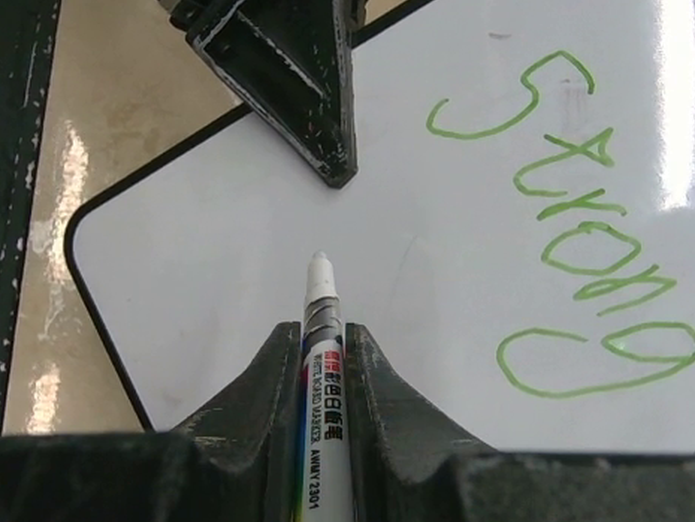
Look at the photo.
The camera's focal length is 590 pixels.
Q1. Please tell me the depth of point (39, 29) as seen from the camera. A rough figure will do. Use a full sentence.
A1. The camera is separated from point (39, 29) by 0.38 m.

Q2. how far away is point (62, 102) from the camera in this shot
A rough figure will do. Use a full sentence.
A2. Measured from the camera, point (62, 102) is 0.38 m away.

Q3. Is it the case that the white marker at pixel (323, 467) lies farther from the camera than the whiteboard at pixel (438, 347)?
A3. No

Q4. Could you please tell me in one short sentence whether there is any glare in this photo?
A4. Yes, there is a bright glare near the upper right and there are shiny reflections on the left.

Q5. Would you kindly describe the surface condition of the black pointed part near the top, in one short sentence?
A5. It is scuffed and scratched, with pale wear marks along its edges.

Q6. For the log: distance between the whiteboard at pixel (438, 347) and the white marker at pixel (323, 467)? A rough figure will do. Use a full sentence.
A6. The segment joining the whiteboard at pixel (438, 347) and the white marker at pixel (323, 467) has a length of 0.15 m.

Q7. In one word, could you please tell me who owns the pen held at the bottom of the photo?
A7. Unknown

